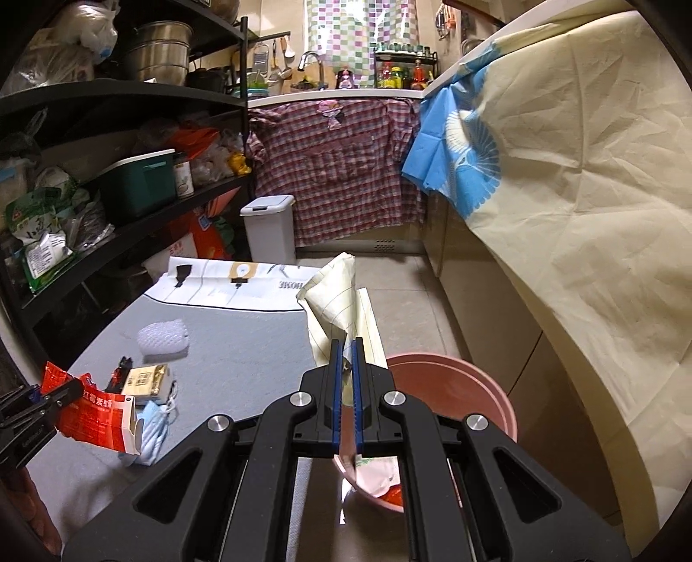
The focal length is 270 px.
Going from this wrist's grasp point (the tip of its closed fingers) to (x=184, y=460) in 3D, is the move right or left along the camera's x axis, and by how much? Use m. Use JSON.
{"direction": "left", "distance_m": 0.044}

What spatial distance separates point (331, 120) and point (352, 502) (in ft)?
4.278

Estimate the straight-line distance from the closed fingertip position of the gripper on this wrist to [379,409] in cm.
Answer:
5.3

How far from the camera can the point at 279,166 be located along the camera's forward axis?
1.129 m

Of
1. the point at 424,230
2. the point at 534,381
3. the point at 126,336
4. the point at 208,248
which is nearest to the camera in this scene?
the point at 534,381

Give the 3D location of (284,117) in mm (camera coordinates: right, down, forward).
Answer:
(-275, -748, 1004)

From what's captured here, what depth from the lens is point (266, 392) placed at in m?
0.291

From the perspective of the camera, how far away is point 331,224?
1253mm

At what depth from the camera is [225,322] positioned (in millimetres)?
420

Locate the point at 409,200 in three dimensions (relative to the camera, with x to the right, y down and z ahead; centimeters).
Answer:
(28.6, -37.3, 113.1)

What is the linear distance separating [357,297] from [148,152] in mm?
951

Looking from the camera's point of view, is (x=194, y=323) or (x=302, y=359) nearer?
(x=302, y=359)

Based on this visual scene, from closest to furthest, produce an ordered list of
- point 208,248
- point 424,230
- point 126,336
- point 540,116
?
point 540,116
point 126,336
point 208,248
point 424,230

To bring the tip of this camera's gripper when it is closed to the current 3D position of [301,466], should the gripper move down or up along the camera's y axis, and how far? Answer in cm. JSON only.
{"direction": "down", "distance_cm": 13.4}

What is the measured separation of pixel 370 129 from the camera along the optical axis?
1025 mm

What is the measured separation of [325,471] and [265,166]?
120.7 centimetres

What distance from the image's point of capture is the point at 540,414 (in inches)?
11.16

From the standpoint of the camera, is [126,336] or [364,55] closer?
[126,336]

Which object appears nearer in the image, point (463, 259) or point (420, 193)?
point (463, 259)

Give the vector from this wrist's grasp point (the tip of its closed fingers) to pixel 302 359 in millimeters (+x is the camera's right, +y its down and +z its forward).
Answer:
(-58, 62, 208)

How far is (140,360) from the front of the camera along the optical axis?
32.3 cm

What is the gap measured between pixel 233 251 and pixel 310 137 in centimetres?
65.2

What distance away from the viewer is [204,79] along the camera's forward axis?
72.2 cm

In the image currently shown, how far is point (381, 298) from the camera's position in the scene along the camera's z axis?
1039mm

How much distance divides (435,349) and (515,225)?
1.808 feet

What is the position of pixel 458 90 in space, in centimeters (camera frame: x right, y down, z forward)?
(28.0, -47.9, 48.5)

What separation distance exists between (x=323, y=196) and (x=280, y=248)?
317mm
